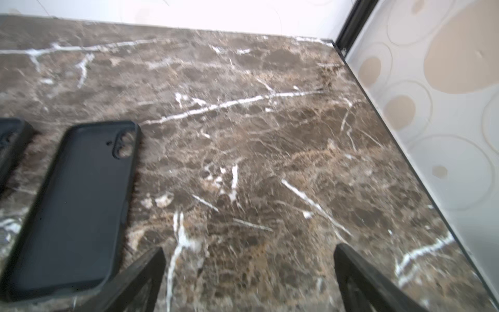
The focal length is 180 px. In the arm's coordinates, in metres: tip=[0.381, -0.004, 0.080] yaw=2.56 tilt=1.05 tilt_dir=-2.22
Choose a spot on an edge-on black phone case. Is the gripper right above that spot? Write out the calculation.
Edge-on black phone case: pixel (65, 255)
Spot straight below the gripper: (238, 263)
Offset right in the picture: about -0.137 m
Offset up in the picture: about 0.004 m
Picture right, in the arm's axes = (cos(yaw), sin(yaw)) = (cos(2.56), sin(2.56)) = (-0.836, 0.549)
Picture up, in the arm's axes = (-sin(yaw), cos(yaw)) = (-0.549, -0.836)
Move = offset right * picture right + offset up * picture up = -0.137 * (-0.836, 0.549) + 0.004 * (-0.549, -0.836) = (0.112, -0.079) m
New position = tip + move = (0.381, -0.004) + (0.112, -0.079) = (0.493, -0.083) m
Distance to move = sqrt(0.112^2 + (-0.079)^2) = 0.137 m
Lined up (within 0.02 m)? 0.137 >= 0.02, so no
